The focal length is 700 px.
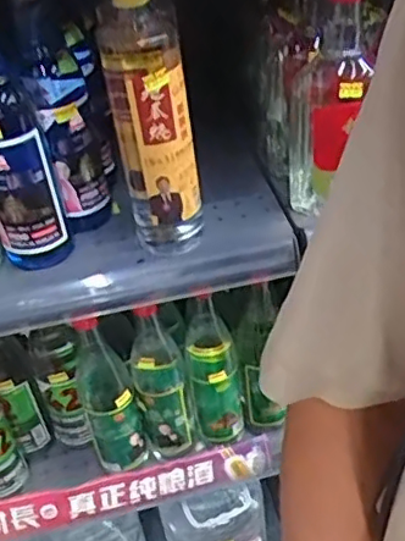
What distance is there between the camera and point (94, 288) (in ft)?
2.216

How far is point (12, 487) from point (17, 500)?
16mm

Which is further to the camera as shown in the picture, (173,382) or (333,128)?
(173,382)

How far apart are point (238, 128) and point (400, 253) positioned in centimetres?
56.4

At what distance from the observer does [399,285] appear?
293 mm

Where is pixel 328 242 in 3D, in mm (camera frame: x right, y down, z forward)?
(52, -12, 287)

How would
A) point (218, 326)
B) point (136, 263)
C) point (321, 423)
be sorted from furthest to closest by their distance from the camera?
point (218, 326) > point (136, 263) > point (321, 423)

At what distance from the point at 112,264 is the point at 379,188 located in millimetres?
441

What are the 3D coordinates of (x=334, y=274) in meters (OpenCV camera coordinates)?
(0.057, 0.002, 0.296)

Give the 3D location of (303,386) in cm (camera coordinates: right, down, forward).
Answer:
(5.0, 5.7, 33.8)

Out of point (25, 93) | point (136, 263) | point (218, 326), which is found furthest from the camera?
point (218, 326)

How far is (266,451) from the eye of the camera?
0.892 meters

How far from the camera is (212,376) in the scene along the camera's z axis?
2.694ft

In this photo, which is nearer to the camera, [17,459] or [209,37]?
[209,37]

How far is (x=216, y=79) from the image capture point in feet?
2.482

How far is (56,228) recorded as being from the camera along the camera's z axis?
0.675 m

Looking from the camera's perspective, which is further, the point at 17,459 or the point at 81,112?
the point at 17,459

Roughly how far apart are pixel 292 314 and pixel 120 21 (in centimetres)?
34.3

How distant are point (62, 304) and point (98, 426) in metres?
0.211

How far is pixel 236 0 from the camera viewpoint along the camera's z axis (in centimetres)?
74.6

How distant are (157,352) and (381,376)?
0.501 metres

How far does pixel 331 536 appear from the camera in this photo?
389mm

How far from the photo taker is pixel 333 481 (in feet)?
1.272
